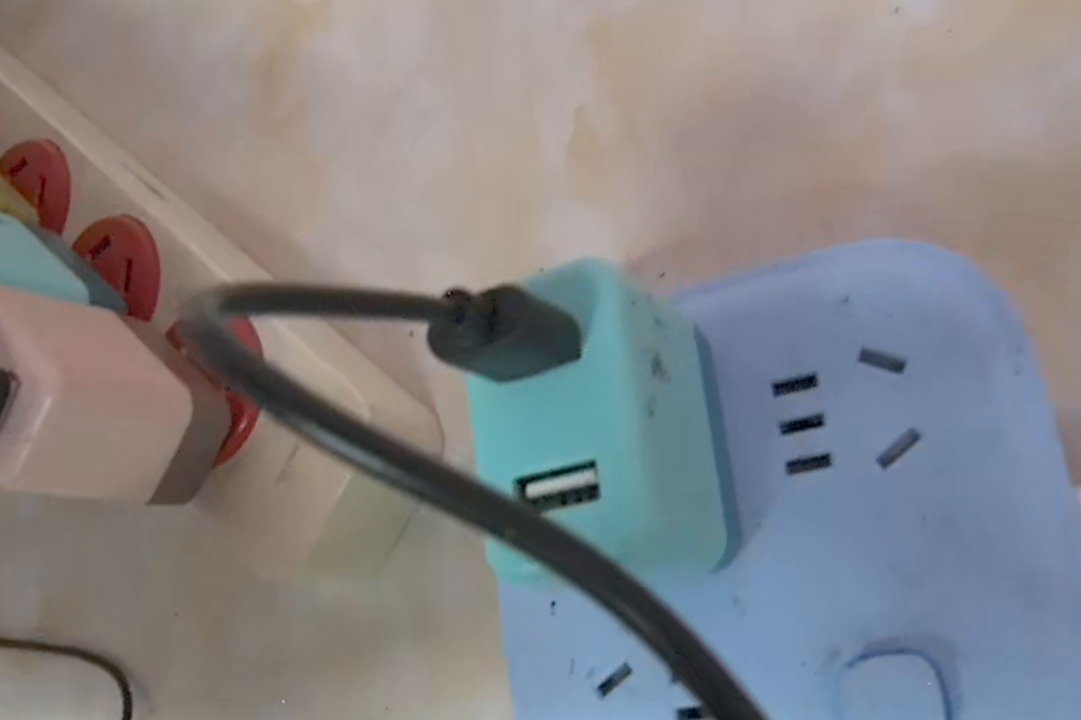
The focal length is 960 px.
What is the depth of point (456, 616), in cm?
22.4
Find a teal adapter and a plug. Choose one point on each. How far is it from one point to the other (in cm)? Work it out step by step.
Teal adapter: at (600, 432), depth ≈ 12.9 cm
Plug: at (114, 426), depth ≈ 19.2 cm
Difference across the image ≈ 9.2 cm
Depth difference = 19.2 - 12.9 = 6.3 cm
Distance = √(difference across the image² + depth difference²) = √(9.2² + 6.3²) = 11.2 cm
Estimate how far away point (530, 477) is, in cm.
13.3
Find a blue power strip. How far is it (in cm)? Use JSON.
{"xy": [904, 617], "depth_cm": 15.1}
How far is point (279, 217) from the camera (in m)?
0.264
